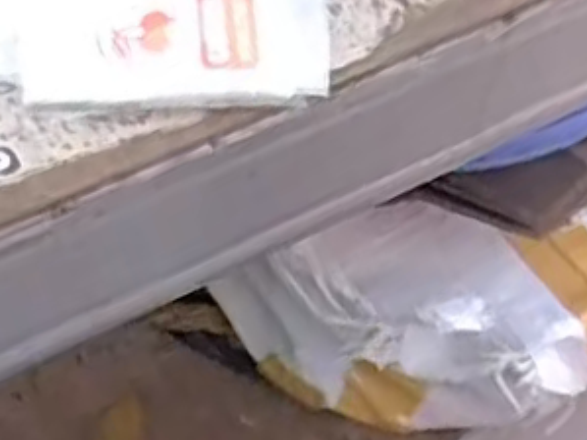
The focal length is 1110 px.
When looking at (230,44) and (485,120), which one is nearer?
(230,44)

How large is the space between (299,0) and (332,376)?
367 mm

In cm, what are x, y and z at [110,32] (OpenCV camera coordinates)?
(-5.7, -5.8, 34.2)

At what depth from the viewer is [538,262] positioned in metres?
0.65

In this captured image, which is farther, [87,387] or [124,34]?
[87,387]

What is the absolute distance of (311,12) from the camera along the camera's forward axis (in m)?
0.36

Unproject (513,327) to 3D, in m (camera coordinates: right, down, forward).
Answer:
(0.119, 0.058, 0.615)

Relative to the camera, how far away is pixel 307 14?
14.33 inches

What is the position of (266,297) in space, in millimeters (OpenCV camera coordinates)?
(-17, 47, 674)

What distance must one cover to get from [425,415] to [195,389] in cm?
15.0

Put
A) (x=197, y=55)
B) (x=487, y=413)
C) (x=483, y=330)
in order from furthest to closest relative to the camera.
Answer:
(x=487, y=413) > (x=483, y=330) > (x=197, y=55)

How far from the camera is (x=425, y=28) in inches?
14.48

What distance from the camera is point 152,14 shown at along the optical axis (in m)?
0.35

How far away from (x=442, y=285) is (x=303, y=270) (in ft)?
0.27

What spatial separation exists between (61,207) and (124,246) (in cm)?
27.1

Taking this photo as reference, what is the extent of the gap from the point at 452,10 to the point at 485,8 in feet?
0.04

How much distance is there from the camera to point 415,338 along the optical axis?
2.036 ft

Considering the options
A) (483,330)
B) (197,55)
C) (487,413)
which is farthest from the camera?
(487,413)

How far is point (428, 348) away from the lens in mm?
622

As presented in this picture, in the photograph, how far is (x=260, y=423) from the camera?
71.8 cm

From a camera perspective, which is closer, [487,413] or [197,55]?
[197,55]

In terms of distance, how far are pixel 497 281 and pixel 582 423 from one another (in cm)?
79.8

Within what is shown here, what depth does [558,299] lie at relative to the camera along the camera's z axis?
0.63 meters
